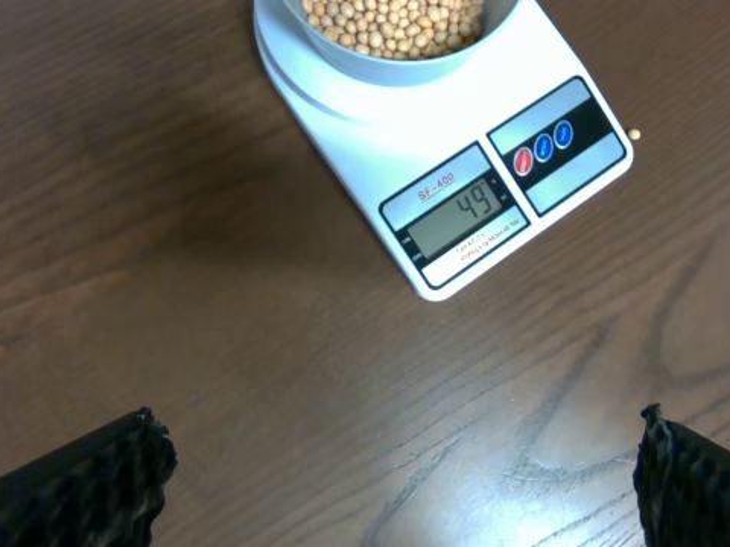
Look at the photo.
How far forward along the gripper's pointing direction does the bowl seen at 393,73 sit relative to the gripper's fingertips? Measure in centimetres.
16.3 cm.
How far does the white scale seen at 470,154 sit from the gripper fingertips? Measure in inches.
8.0 in.
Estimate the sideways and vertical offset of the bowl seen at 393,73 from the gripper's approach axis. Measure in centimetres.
0.7 cm left and 5.6 cm up.
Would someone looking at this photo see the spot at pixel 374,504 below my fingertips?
Yes.
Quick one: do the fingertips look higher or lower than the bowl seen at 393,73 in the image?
Lower.
